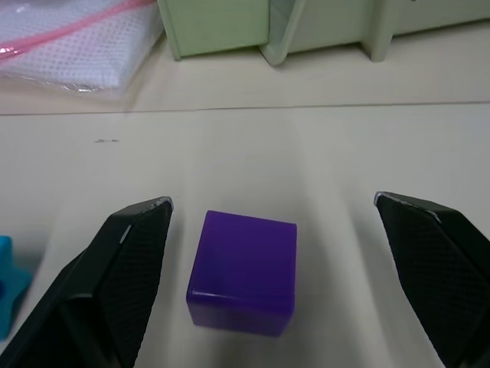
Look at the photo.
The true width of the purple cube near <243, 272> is 3.0 centimeters.
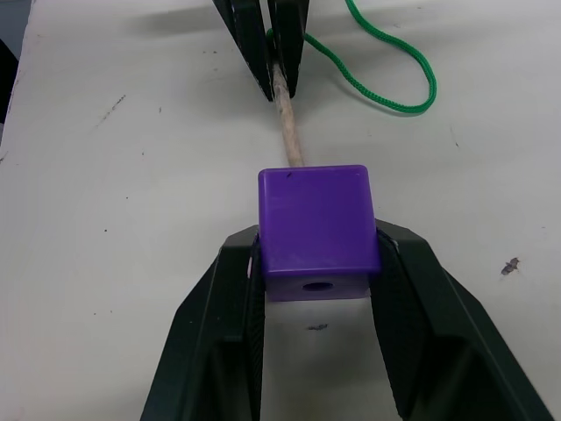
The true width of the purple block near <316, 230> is 2.7 centimeters.
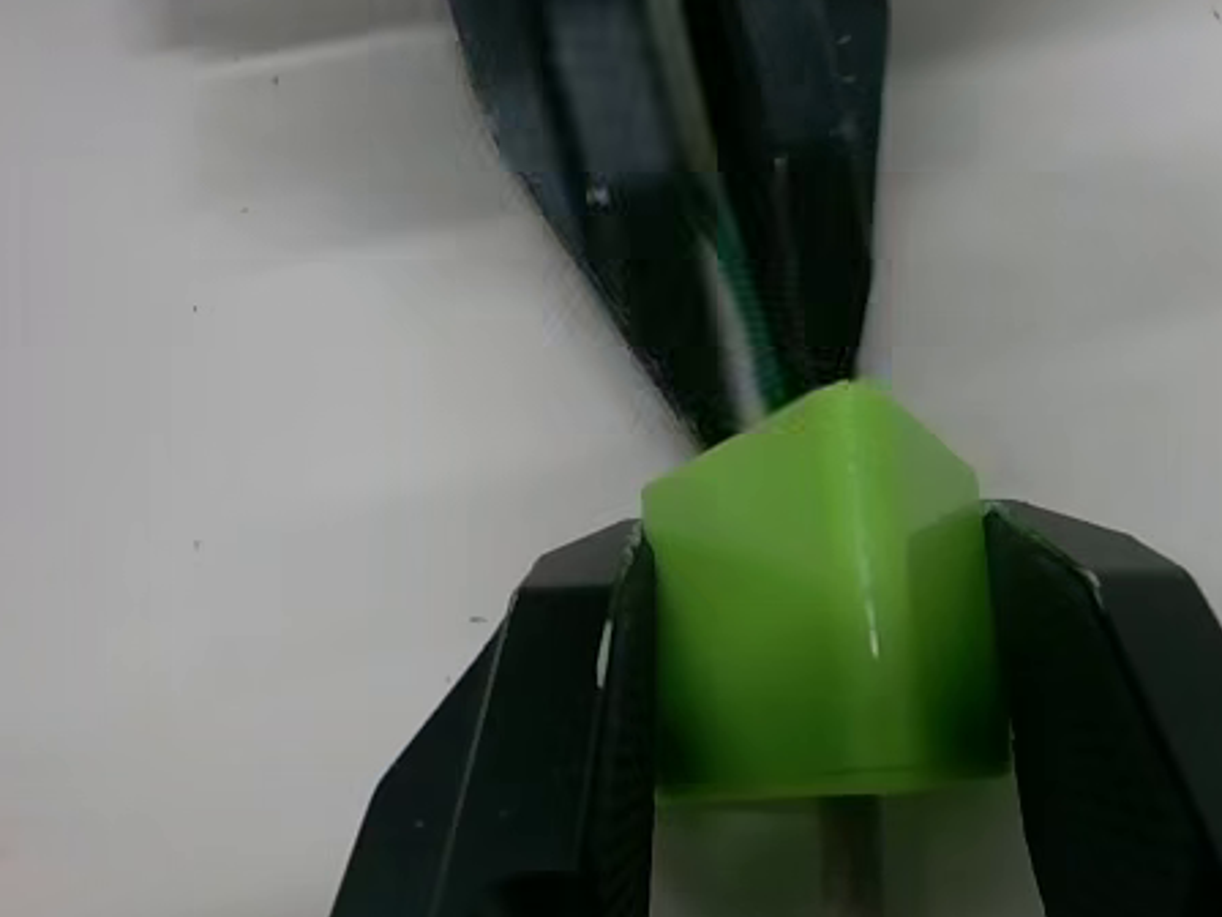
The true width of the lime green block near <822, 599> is 2.7 centimeters.
